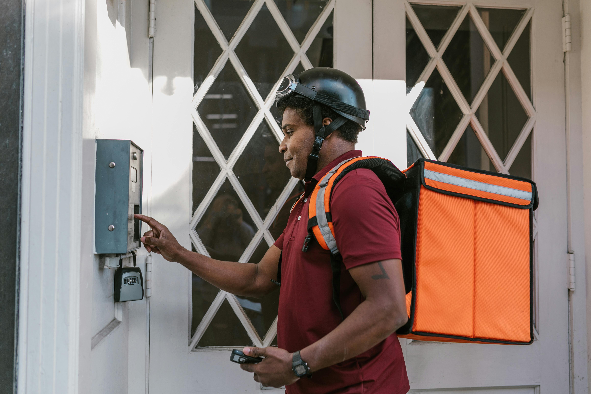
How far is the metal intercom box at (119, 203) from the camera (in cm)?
136.5
